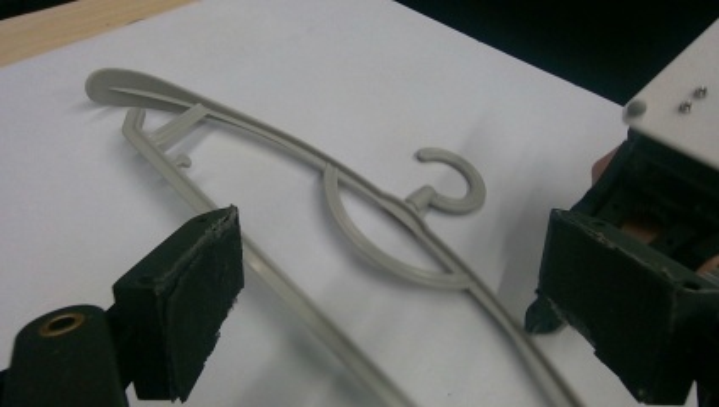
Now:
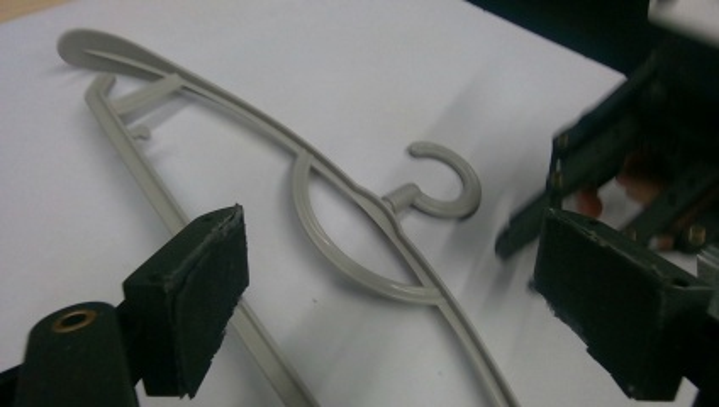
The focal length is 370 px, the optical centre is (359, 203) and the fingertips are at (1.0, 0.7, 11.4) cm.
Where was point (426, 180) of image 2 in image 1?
[439, 181]
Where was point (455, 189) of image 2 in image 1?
[462, 187]
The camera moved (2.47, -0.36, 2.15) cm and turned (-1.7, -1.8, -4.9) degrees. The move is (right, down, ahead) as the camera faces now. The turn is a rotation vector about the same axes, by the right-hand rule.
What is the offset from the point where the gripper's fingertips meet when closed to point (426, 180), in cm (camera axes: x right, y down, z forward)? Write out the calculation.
Same point in image 1: (439, 181)
Lens distortion: small
With the camera's turn undone = (439, 181) rotated by (1.7, 1.8, 4.9) degrees = (453, 177)
Disparity in x = 453 - 426 = 27 px
Pixels from centre = 453 - 359 = 94 px
Depth = (focal length * move right - pixels from centre * move ahead) / disparity = (370 * 2.47 - 94 * 2.15) / 27 = (913.9 - 202.1) / 27 = 711.8 / 27 = 26.4 cm
Right of the camera = (x - centre x) * depth / focal length = (426 - 359) * 26.4 / 370 = 4.8 cm
Down from the camera = (y - centre y) * depth / focal length = (180 - 203) * 26.4 / 370 = -1.6 cm
Offset = (right, down, depth) - fingertips = (4.8, -1.6, 26.4) - (1.0, 0.7, 11.4) = (3.8, -2.3, 15.0) cm
If I closed now, would that point be between the fingertips? no
